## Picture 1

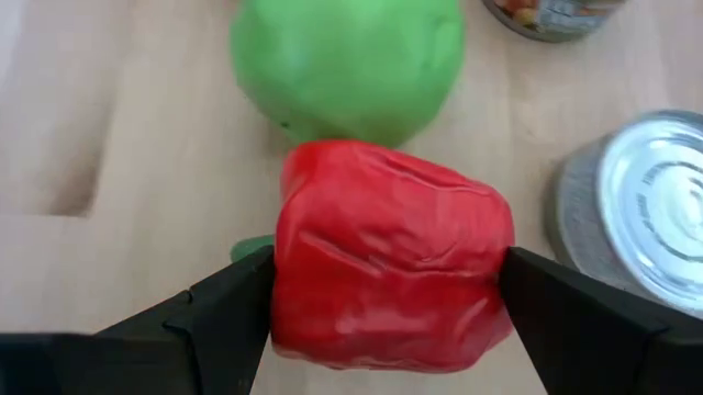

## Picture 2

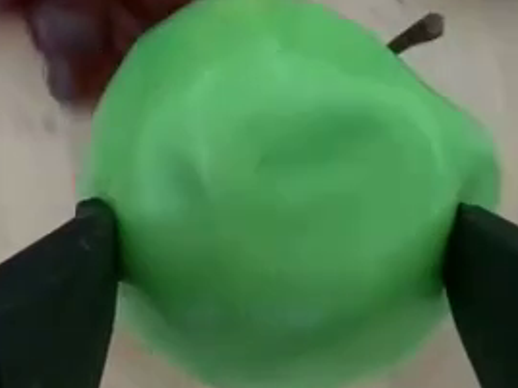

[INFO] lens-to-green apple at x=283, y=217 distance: 92 millimeters
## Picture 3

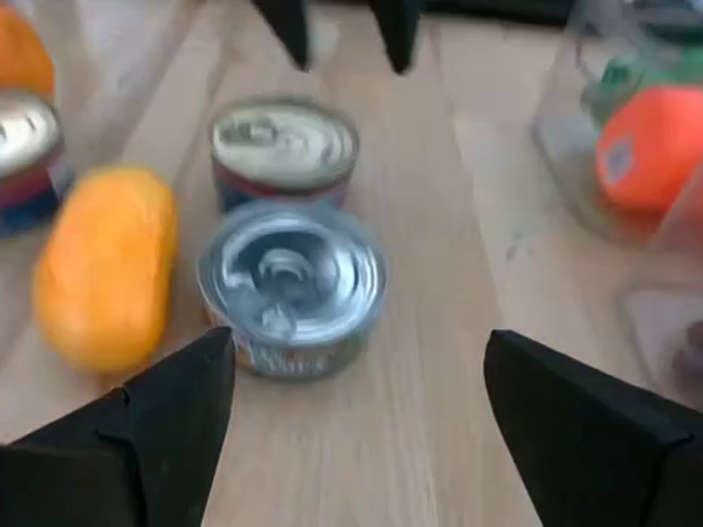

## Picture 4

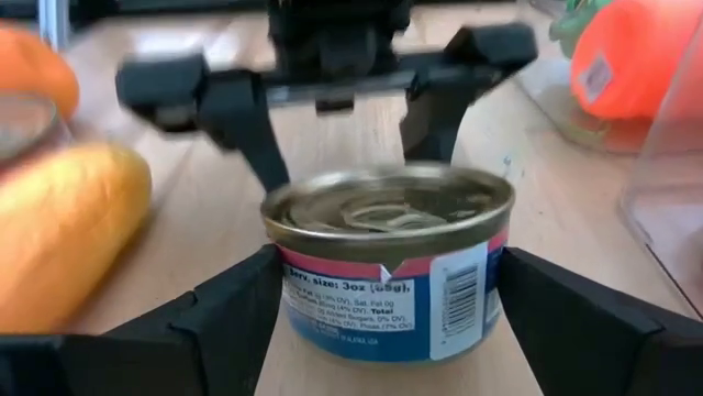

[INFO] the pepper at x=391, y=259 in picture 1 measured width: 62 millimeters
